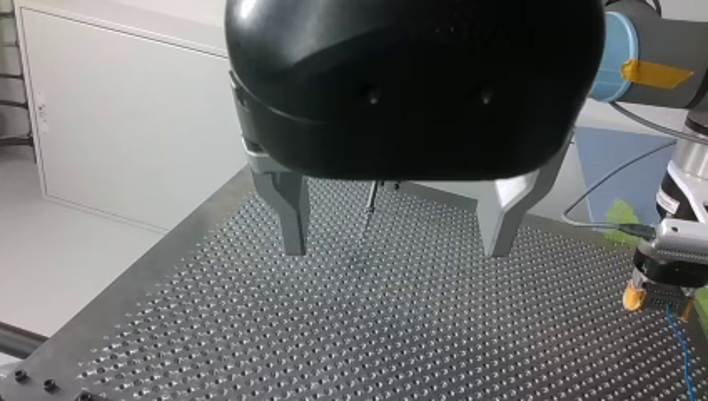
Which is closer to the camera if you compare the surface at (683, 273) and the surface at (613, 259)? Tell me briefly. Going with the surface at (683, 273).
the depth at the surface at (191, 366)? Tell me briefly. About 532 millimeters from the camera.
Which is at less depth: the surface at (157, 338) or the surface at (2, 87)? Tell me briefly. That would be the surface at (157, 338).
